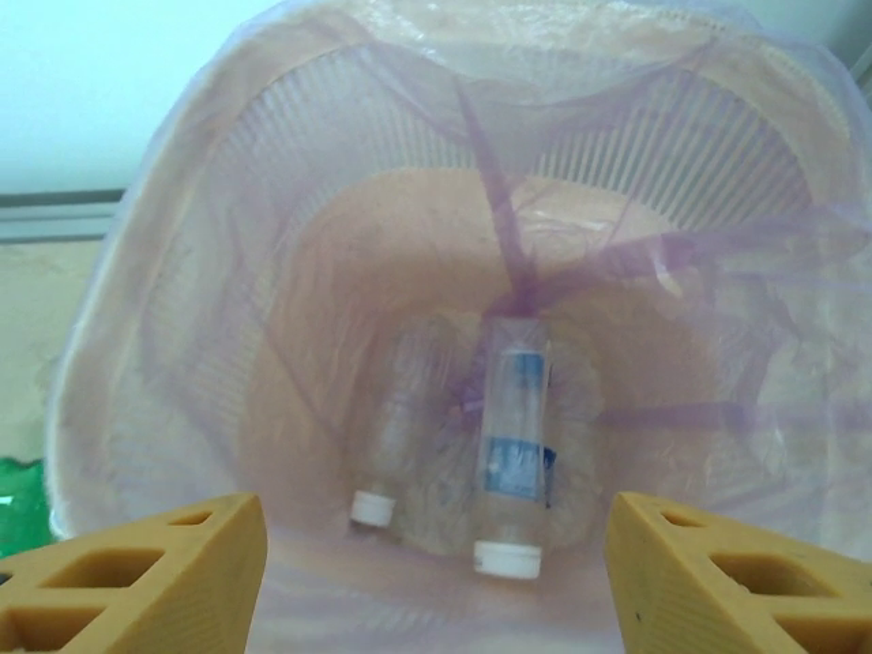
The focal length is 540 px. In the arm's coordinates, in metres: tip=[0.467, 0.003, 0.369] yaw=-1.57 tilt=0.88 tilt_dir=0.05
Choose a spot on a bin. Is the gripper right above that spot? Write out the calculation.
Bin: pixel (247, 273)
Spot straight below the gripper: (469, 547)
Gap right in the picture ≈ -0.096 m
Gap up in the picture ≈ 0.114 m
Picture right, in the arm's axes = (cos(yaw), sin(yaw)) = (cos(-1.57), sin(-1.57)) = (0.001, -1.000)
Picture up, in the arm's axes = (-sin(yaw), cos(yaw)) = (1.000, 0.001)
Move = gap right · picture right + gap up · picture up = -0.096 · (0.001, -1.000) + 0.114 · (1.000, 0.001) = (0.114, 0.096) m
Goal = tip + move = (0.467, 0.003) + (0.114, 0.096) = (0.581, 0.099) m
Distance to move = √(0.114² + 0.096²) = 0.149 m
Lined up (within 0.02 m)? 0.149 ≥ 0.02, so no
